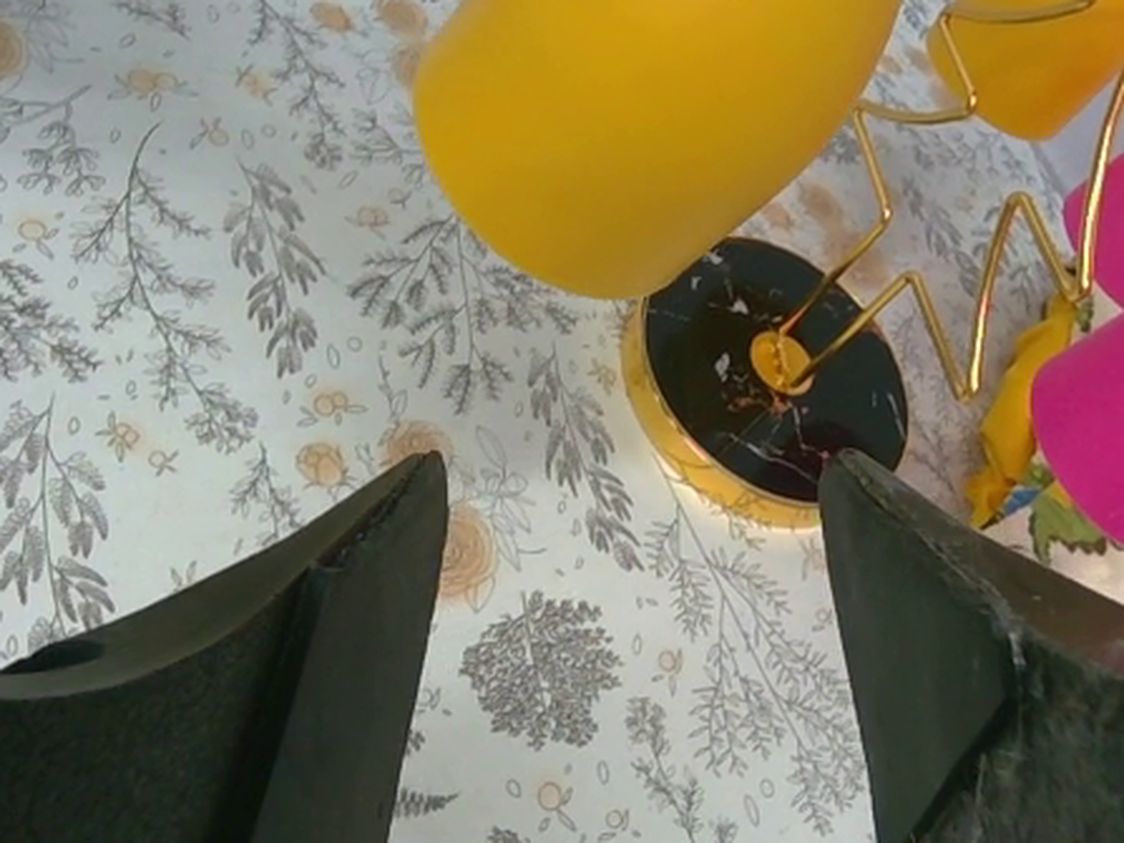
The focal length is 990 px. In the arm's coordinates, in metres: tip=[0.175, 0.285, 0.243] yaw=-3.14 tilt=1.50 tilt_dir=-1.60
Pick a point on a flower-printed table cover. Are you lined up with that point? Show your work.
Flower-printed table cover: at (182, 300)
Going straight down, the gripper lands at: (352, 783)
Offset right in the image: about -0.098 m
Offset up in the image: about 0.169 m
Image right, in the arm's axes = (cos(yaw), sin(yaw)) = (cos(-3.14), sin(-3.14)) = (-1.000, -0.002)
Image up, in the arm's axes = (-sin(yaw), cos(yaw)) = (0.002, -1.000)
Move = offset right * image right + offset up * image up = -0.098 * (-1.000, -0.002) + 0.169 * (0.002, -1.000) = (0.098, -0.169) m
New position = tip + move = (0.175, 0.285) + (0.098, -0.169) = (0.273, 0.116) m
Length of the move = sqrt(0.098^2 + (-0.169)^2) = 0.195 m
Lined up (within 0.02 m)? 0.195 >= 0.02, so no
